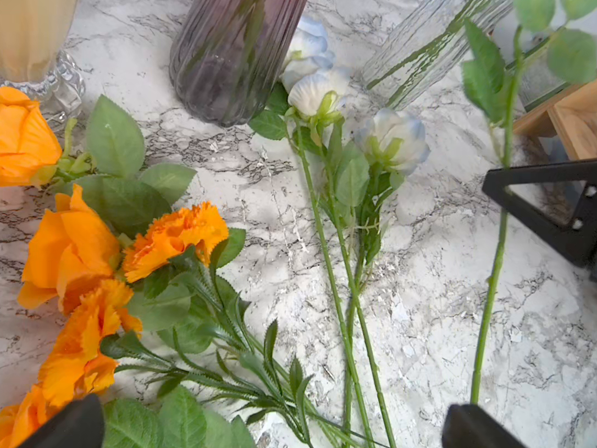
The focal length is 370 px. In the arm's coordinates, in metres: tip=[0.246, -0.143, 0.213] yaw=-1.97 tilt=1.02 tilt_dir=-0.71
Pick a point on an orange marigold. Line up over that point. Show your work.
Orange marigold: at (191, 227)
Where the gripper would land: (149, 416)
Offset right in the image ≈ 0.003 m
Offset up in the image ≈ 0.101 m
Image right, in the arm's axes = (cos(yaw), sin(yaw)) = (cos(-1.97), sin(-1.97)) = (-0.389, -0.921)
Image up, in the arm's axes = (-sin(yaw), cos(yaw)) = (0.921, -0.389)
Move = offset right × image right + offset up × image up = 0.003 × (-0.389, -0.921) + 0.101 × (0.921, -0.389) = (0.092, -0.042) m
Target = tip + move = (0.246, -0.143) + (0.092, -0.042) = (0.338, -0.185) m
Distance to move = √(0.092² + (-0.042)²) = 0.101 m
Lined up already (within 0.02 m)? 0.101 ≥ 0.02, so no
